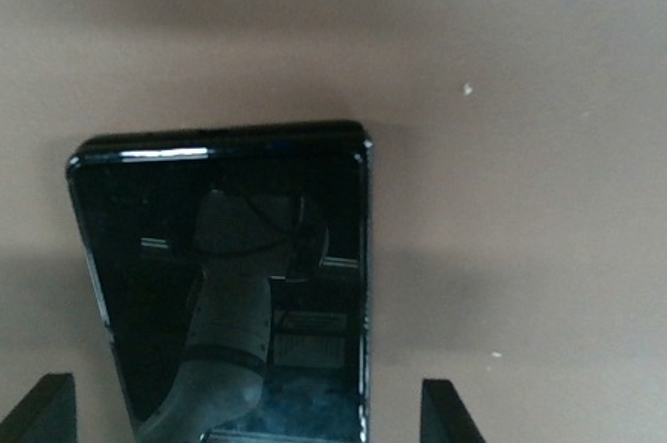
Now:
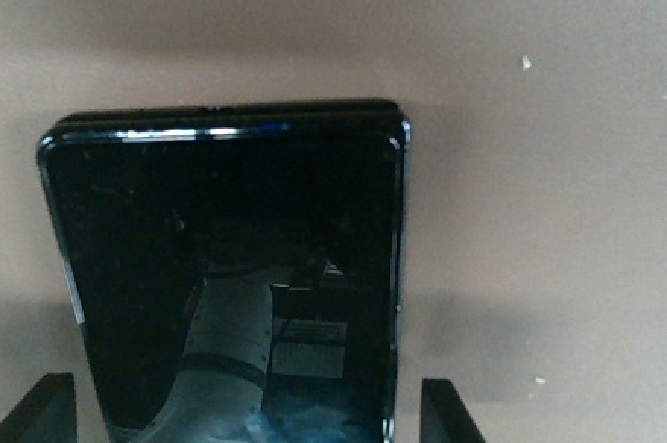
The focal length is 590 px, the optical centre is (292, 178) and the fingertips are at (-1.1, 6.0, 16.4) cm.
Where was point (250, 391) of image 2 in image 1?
[250, 380]
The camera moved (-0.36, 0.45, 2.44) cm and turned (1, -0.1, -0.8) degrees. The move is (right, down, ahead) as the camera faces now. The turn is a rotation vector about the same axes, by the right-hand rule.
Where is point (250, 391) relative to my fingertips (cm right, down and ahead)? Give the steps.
In image 1: (250, 380)
Lens distortion: small
Without the rotation = (250, 380) rotated by (-1, 0.1, 0.8) degrees = (248, 391)
Shift in x = 248 - 250 = -2 px, too small to triangulate
Estimated depth ~ 13.8 cm
Right of the camera = (x - centre x) * depth / focal length = (250 - 292) * 13.8 / 590 = -1.0 cm
Down from the camera = (y - centre y) * depth / focal length = (391 - 178) * 13.8 / 590 = 5.0 cm
From the fingertips = (right, down, depth) - fingertips = (-1.0, 5.0, 13.8) - (-1.1, 6.0, 16.4) = (0.1, -1.0, -2.6) cm
Is that point where the fingertips would close? maybe
